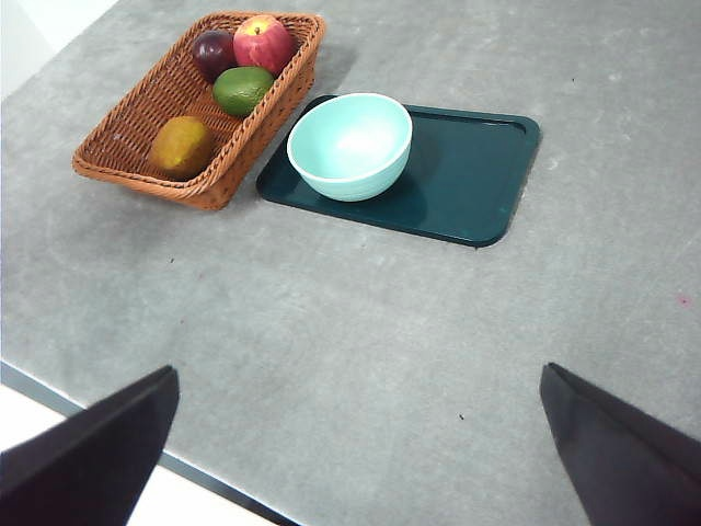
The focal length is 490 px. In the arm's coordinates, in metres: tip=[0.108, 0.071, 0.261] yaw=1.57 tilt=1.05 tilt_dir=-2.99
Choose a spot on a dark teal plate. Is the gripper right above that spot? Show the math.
Dark teal plate: pixel (456, 192)
Spot straight below the gripper: below the picture
Offset right in the picture ≈ 0.033 m
Offset up in the picture ≈ 0.290 m
Picture right, in the arm's axes = (cos(yaw), sin(yaw)) = (cos(1.57), sin(1.57)) = (0.001, 1.000)
Picture up, in the arm's axes = (-sin(yaw), cos(yaw)) = (-1.000, 0.001)
Move = offset right · picture right + offset up · picture up = 0.033 · (0.001, 1.000) + 0.290 · (-1.000, 0.001) = (-0.290, 0.033) m
New position = tip + move = (0.108, 0.071) + (-0.290, 0.033) = (-0.182, 0.104) m
Length of the move = √((-0.290)² + 0.033²) = 0.292 m
Lined up (within 0.02 m)? 0.292 ≥ 0.02, so no
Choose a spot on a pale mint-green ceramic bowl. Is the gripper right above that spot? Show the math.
Pale mint-green ceramic bowl: pixel (348, 145)
Spot straight below the gripper: below the picture
Offset right in the picture ≈ -0.067 m
Offset up in the picture ≈ 0.359 m
Picture right, in the arm's axes = (cos(yaw), sin(yaw)) = (cos(1.57), sin(1.57)) = (0.001, 1.000)
Picture up, in the arm's axes = (-sin(yaw), cos(yaw)) = (-1.000, 0.001)
Move = offset right · picture right + offset up · picture up = -0.067 · (0.001, 1.000) + 0.359 · (-1.000, 0.001) = (-0.359, -0.067) m
New position = tip + move = (0.108, 0.071) + (-0.359, -0.067) = (-0.251, 0.004) m
Length of the move = √((-0.359)² + (-0.067)²) = 0.365 m
Lined up (within 0.02 m)? 0.365 ≥ 0.02, so no
